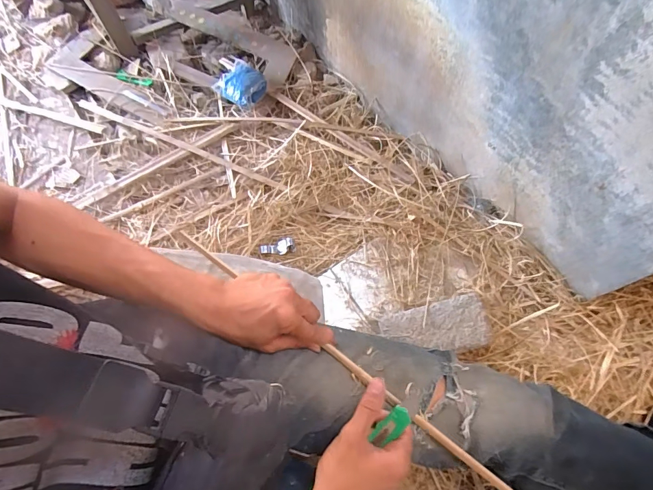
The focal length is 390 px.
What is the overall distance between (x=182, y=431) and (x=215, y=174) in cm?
78.6

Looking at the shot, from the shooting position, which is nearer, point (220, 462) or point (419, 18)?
point (220, 462)

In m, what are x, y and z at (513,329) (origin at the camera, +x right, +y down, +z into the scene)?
(0.385, 0.173, 0.797)

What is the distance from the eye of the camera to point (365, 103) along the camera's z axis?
1048 mm

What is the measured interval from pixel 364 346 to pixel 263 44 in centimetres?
93.2

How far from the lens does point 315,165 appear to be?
37.85 inches

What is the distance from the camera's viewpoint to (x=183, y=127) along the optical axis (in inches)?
39.65

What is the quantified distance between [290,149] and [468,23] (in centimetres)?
48.9

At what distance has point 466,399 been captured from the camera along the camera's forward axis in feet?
1.490

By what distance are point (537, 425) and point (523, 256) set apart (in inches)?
17.65

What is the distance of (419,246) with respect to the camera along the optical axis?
869mm

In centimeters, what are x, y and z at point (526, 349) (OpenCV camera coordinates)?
(38.6, 20.2, 74.6)

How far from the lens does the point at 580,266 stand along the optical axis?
0.747 m

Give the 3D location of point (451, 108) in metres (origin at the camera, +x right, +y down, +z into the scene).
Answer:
(0.260, -0.283, 0.804)

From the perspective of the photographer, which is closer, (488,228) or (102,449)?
(102,449)

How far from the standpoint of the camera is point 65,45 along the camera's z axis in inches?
43.04

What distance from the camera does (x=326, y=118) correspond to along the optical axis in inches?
41.64

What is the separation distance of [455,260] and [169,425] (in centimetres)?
72.6

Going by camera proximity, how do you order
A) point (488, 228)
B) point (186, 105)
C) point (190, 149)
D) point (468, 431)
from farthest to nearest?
point (186, 105) > point (190, 149) > point (488, 228) > point (468, 431)

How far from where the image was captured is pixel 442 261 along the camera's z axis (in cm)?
86.1

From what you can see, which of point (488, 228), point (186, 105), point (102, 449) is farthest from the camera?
point (186, 105)

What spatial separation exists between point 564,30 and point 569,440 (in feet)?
1.753
